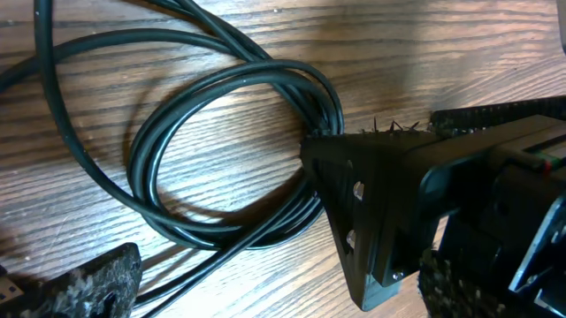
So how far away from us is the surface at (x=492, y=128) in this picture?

0.088 m.

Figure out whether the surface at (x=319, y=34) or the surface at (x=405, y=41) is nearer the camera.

The surface at (x=319, y=34).

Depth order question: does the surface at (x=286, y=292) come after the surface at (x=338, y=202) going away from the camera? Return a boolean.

True

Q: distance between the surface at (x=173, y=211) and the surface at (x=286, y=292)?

0.101 m.

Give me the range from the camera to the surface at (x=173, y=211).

0.134 m.

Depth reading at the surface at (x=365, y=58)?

0.152 m.

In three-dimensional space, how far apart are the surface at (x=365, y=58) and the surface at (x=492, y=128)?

0.080 m.

